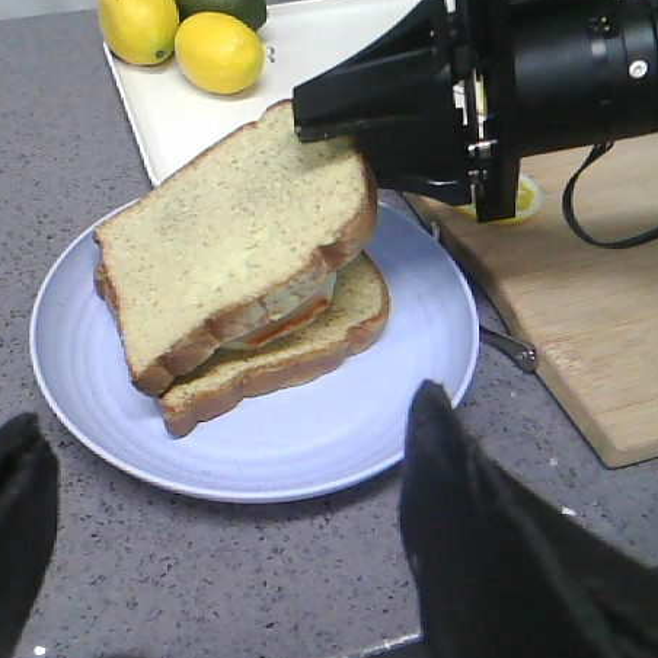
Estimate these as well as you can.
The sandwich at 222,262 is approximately 0.14 metres in width.
